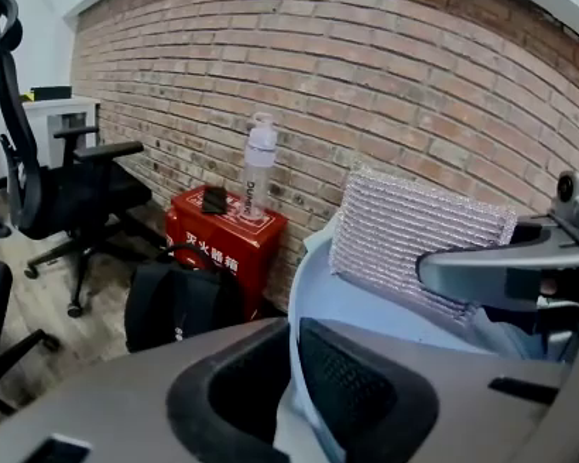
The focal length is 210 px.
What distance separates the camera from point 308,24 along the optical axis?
1.552 ft

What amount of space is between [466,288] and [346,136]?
0.569 meters

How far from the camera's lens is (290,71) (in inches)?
21.79

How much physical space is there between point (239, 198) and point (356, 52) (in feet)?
1.995

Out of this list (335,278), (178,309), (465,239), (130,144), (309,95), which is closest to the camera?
(465,239)

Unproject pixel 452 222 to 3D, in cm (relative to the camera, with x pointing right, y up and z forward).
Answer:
(10.6, 0.4, 11.8)

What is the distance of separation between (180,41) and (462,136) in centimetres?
109.0

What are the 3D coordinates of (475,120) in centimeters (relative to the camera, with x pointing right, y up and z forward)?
(50.4, 29.2, 42.0)

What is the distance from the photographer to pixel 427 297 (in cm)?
13.5

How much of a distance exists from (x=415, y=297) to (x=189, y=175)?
945mm

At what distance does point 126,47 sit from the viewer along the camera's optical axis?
743mm

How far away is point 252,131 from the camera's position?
0.534m

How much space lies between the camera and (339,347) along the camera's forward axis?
0.252ft

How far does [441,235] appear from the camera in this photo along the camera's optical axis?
0.405 ft

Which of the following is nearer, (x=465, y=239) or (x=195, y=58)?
(x=465, y=239)

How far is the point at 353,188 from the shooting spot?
0.492 ft

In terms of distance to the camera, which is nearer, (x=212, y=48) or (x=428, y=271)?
(x=428, y=271)

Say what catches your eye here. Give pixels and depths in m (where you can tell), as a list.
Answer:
- pale blue plate [318, 311]
- bottle [259, 158]: 0.557 m
